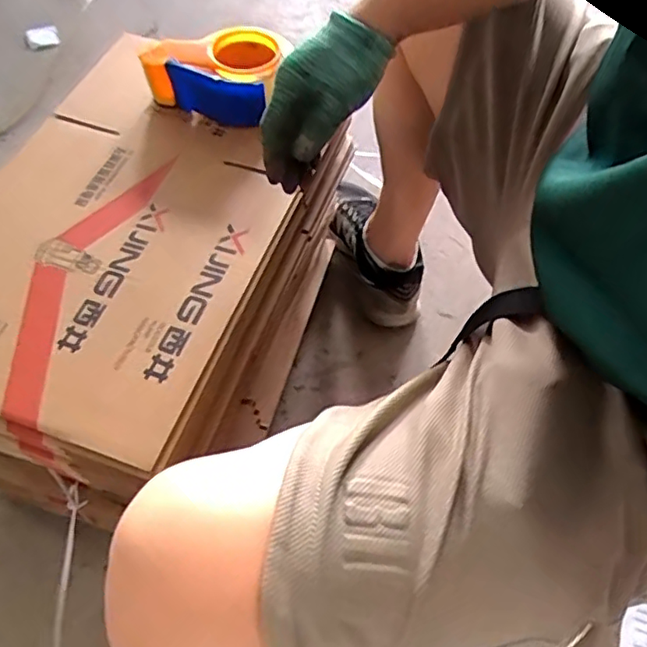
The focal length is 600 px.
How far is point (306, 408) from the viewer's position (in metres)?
0.867

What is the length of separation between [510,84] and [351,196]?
461 mm

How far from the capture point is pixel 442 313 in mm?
928

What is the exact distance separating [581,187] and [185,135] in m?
0.496

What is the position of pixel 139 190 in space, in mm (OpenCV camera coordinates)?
(-196, -142, 637)

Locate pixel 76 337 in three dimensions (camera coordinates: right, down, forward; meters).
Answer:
(-0.221, 0.012, 0.536)

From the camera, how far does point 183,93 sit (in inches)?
27.17

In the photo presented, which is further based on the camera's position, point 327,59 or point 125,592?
point 327,59

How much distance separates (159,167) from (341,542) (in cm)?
49.9

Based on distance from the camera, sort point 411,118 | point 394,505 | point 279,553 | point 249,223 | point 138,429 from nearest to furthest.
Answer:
point 279,553, point 394,505, point 138,429, point 249,223, point 411,118

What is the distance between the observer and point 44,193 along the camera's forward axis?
0.684 metres

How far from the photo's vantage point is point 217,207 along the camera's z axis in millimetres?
622

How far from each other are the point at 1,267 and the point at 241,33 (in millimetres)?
383

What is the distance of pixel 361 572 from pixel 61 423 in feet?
1.025

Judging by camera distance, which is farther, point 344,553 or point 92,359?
point 92,359

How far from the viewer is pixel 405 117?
2.231 feet

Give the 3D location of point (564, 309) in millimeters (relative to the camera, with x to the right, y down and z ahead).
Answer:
(141, -8, 349)

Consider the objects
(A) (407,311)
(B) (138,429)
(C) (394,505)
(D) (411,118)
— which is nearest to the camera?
(C) (394,505)

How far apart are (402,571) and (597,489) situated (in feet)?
0.420

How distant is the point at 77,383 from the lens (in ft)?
1.661

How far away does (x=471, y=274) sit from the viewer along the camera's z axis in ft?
3.508

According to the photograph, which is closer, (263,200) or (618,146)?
(618,146)

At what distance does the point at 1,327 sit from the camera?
540mm
